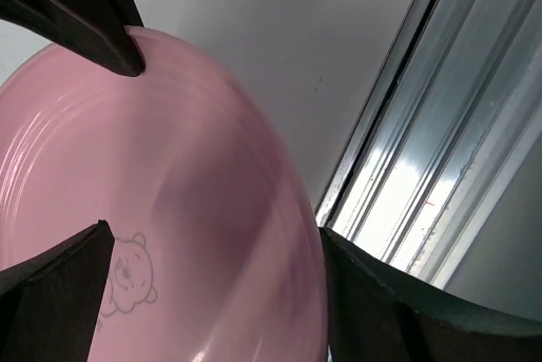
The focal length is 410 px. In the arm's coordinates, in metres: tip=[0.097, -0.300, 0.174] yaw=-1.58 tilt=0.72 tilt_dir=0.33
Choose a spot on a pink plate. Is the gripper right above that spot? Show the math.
Pink plate: pixel (211, 339)
Going straight down, the gripper lands at: (217, 227)
Gap right in the picture ≈ -0.001 m
Gap up in the picture ≈ -0.043 m
Picture right, in the arm's axes = (cos(yaw), sin(yaw)) = (cos(-1.58), sin(-1.58)) = (-0.009, -1.000)
Picture up, in the arm's axes = (-sin(yaw), cos(yaw)) = (1.000, -0.009)
Move = gap right · picture right + gap up · picture up = -0.001 · (-0.009, -1.000) + (-0.043) · (1.000, -0.009) = (-0.043, 0.001) m
Target = tip + move = (0.097, -0.300) + (-0.043, 0.001) = (0.054, -0.299) m
Distance to move = √((-0.043)² + 0.001²) = 0.043 m
Lined up (within 0.02 m)? 0.043 ≥ 0.02, so no
